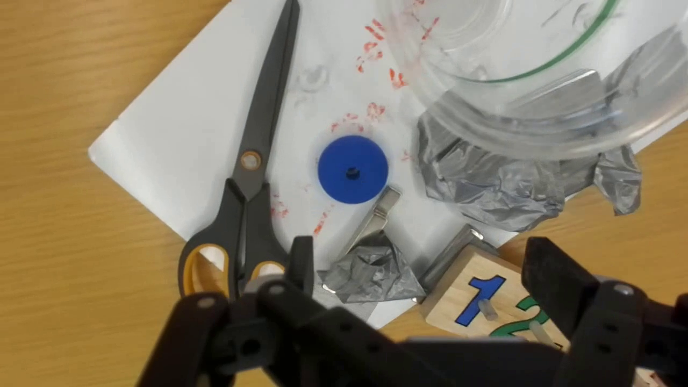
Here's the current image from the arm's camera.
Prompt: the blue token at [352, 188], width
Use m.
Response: That'd be about 0.037 m.

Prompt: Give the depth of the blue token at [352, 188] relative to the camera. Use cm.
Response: It's 21.1 cm away.

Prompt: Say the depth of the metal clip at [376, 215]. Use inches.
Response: I'd say 8.7 in.

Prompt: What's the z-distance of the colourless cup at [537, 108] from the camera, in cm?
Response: About 20.2 cm.

